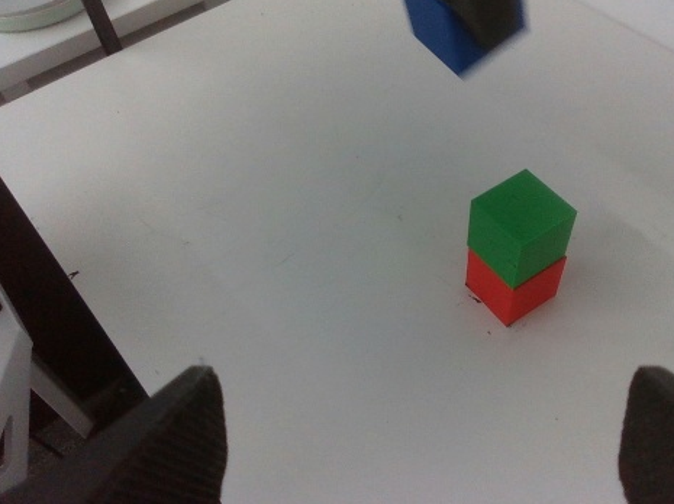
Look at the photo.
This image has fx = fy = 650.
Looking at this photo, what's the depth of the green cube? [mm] 423
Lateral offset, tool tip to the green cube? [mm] 78 to the right
